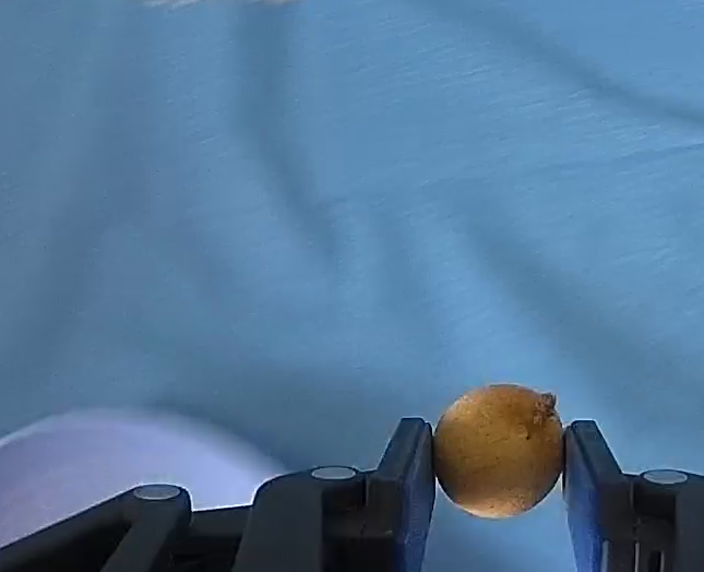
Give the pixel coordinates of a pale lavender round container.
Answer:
(87, 496)

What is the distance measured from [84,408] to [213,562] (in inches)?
8.78

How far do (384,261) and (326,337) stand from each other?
0.121ft

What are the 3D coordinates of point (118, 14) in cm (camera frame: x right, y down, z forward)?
(-12.1, -13.2, 38.2)

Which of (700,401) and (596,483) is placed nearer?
(596,483)

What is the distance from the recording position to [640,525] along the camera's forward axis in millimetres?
97

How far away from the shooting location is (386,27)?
355 millimetres

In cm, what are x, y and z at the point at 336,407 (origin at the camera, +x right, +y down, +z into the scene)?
(-0.6, 4.3, 28.9)

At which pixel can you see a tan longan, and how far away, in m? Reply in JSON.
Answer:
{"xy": [498, 449], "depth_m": 0.131}

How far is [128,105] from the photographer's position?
35.7cm

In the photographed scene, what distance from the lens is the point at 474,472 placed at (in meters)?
0.132

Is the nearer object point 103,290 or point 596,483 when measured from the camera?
point 596,483

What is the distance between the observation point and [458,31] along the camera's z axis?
0.348 m

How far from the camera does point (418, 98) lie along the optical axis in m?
0.338

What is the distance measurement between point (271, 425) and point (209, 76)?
0.528 ft

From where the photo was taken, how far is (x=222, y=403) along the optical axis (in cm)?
29.7

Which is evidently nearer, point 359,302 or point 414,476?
point 414,476

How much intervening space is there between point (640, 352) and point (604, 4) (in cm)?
16.7

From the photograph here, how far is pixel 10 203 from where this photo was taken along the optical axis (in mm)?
347
